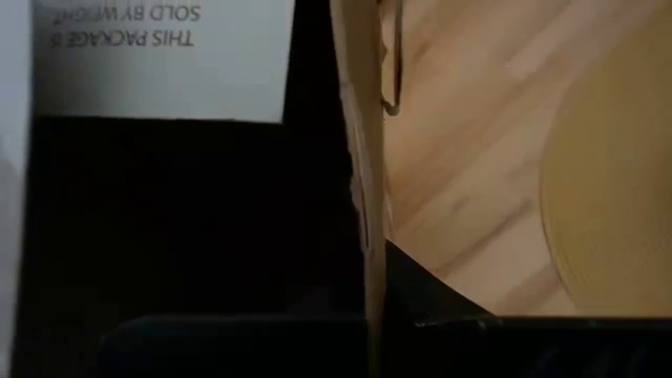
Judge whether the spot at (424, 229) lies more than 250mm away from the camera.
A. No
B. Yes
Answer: B
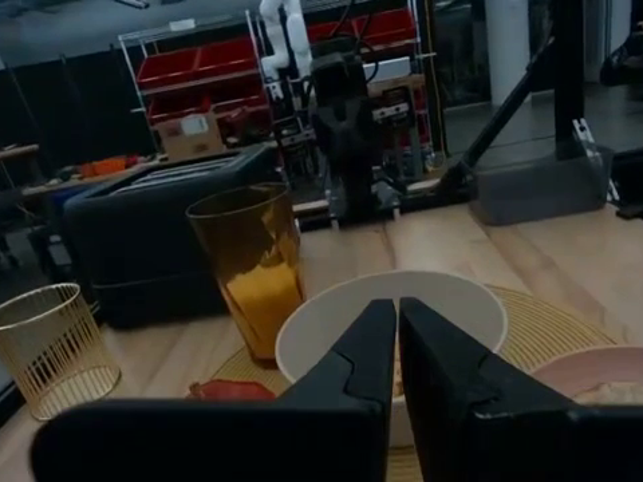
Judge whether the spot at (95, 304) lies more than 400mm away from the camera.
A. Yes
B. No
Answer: A
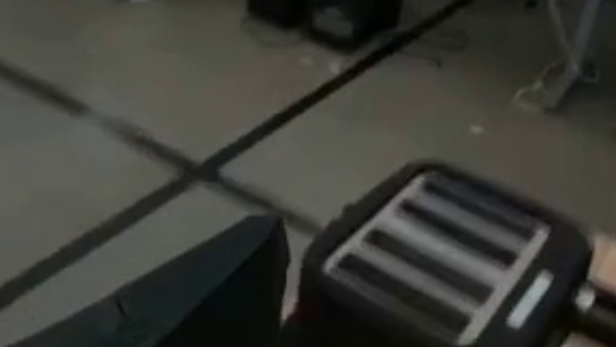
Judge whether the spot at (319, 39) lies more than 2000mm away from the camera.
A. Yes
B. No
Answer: A
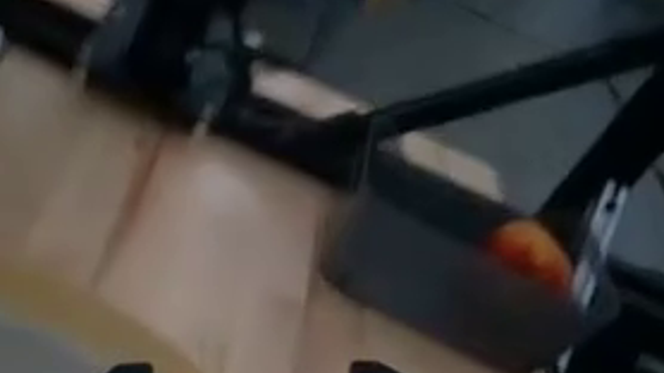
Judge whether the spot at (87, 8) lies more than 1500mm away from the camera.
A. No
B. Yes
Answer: A
